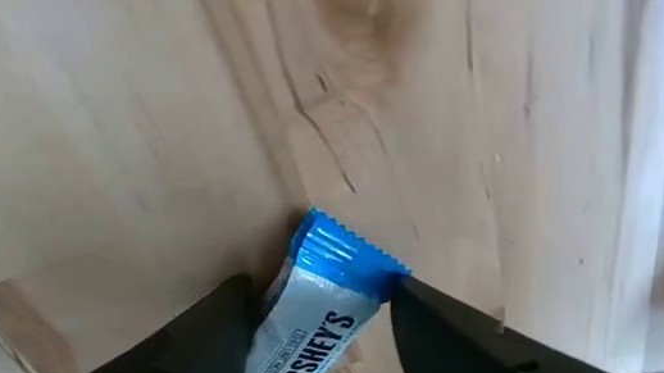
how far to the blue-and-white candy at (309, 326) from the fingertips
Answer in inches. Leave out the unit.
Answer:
0.5
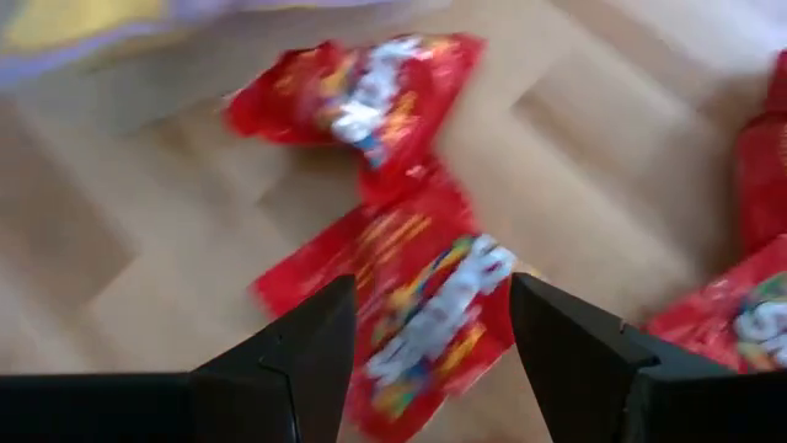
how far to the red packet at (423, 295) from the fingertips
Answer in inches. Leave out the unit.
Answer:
0.6
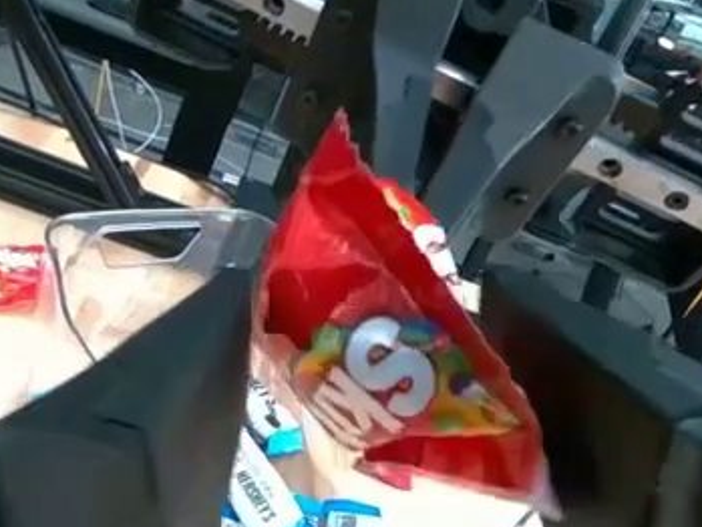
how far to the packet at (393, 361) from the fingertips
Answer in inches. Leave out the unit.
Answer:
0.9
